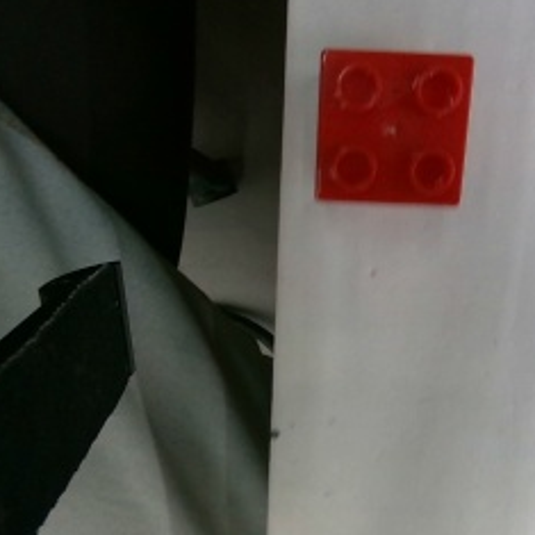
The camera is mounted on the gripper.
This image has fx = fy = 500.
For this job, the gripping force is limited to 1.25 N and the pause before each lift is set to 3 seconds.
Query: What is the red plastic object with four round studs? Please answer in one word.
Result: Brick
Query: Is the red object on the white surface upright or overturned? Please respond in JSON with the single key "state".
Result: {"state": "upright"}
Query: Quick one: depth of the brick seen at x=394, y=126 in cm?
Result: 10.1
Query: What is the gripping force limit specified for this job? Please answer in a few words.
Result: 1.25 N
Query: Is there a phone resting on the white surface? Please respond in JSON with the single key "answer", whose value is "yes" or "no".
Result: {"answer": "no"}
Query: Planning a pinch grasp on the brick seen at x=394, y=126: how wide is it in cm?
Result: 3.0
